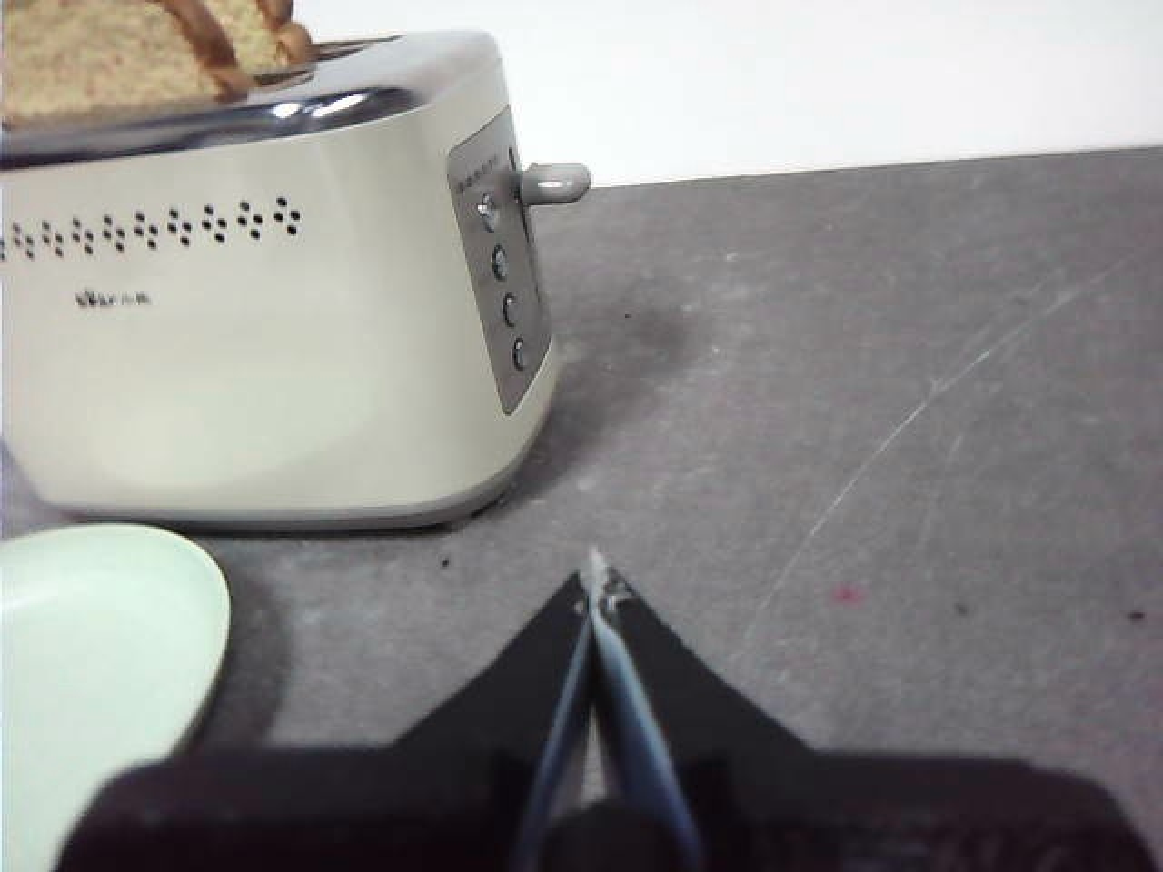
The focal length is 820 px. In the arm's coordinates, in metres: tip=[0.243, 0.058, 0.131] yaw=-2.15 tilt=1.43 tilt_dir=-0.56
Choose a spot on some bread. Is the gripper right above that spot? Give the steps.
Bread: at (109, 62)
Going straight down, the gripper lands: below the picture
Offset right in the picture ≈ -0.161 m
Offset up in the picture ≈ 0.212 m
Picture right, in the arm's axes = (cos(yaw), sin(yaw)) = (cos(-2.15), sin(-2.15)) = (-0.547, -0.837)
Picture up, in the arm's axes = (-sin(yaw), cos(yaw)) = (0.837, -0.547)
Move = offset right * picture right + offset up * picture up = -0.161 * (-0.547, -0.837) + 0.212 * (0.837, -0.547) = (0.266, 0.019) m
New position = tip + move = (0.243, 0.058) + (0.266, 0.019) = (0.509, 0.077) m
Length of the move = sqrt(0.266^2 + 0.019^2) = 0.267 m
Lined up (within 0.02 m)? 0.267 >= 0.02, so no
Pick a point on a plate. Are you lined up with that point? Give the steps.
Plate: at (91, 656)
Going straight down, the gripper lands: below the picture
Offset right in the picture ≈ -0.209 m
Offset up in the picture ≈ 0.130 m
Picture right, in the arm's axes = (cos(yaw), sin(yaw)) = (cos(-2.15), sin(-2.15)) = (-0.547, -0.837)
Picture up, in the arm's axes = (-sin(yaw), cos(yaw)) = (0.837, -0.547)
Move = offset right * picture right + offset up * picture up = -0.209 * (-0.547, -0.837) + 0.130 * (0.837, -0.547) = (0.223, 0.104) m
New position = tip + move = (0.243, 0.058) + (0.223, 0.104) = (0.466, 0.162) m
Length of the move = sqrt(0.223^2 + 0.104^2) = 0.246 m
Lined up (within 0.02 m)? 0.246 >= 0.02, so no
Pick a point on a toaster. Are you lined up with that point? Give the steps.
Toaster: at (275, 293)
Going straight down, the gripper lands: below the picture
Offset right in the picture ≈ -0.114 m
Offset up in the picture ≈ 0.175 m
Picture right, in the arm's axes = (cos(yaw), sin(yaw)) = (cos(-2.15), sin(-2.15)) = (-0.547, -0.837)
Picture up, in the arm's axes = (-sin(yaw), cos(yaw)) = (0.837, -0.547)
Move = offset right * picture right + offset up * picture up = -0.114 * (-0.547, -0.837) + 0.175 * (0.837, -0.547) = (0.209, 0.000) m
New position = tip + move = (0.243, 0.058) + (0.209, 0.000) = (0.452, 0.058) m
Length of the move = sqrt(0.209^2 + 0.000^2) = 0.209 m
Lined up (within 0.02 m)? 0.209 >= 0.02, so no
